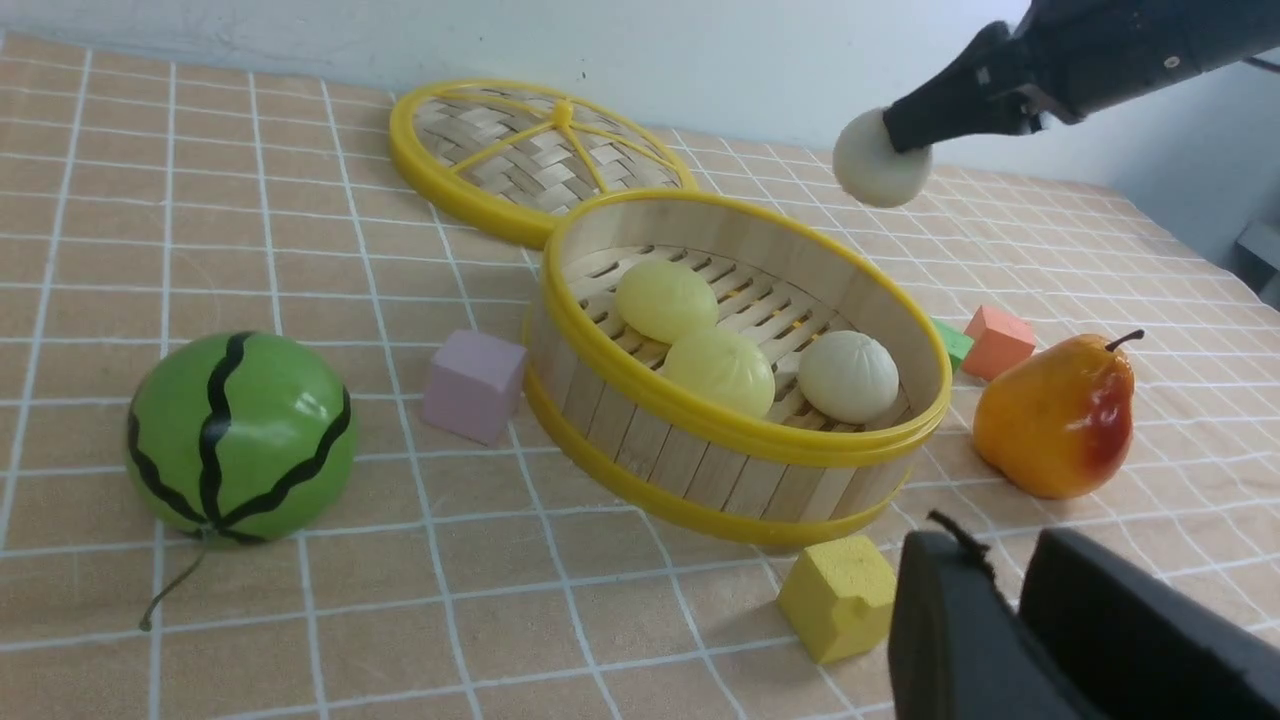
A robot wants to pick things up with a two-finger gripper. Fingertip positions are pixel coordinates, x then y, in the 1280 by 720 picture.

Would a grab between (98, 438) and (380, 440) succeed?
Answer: Yes

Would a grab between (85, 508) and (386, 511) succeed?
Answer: No

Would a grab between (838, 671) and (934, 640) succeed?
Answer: No

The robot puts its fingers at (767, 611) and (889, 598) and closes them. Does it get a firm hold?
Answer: Yes

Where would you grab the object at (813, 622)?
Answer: [[782, 620], [884, 600]]

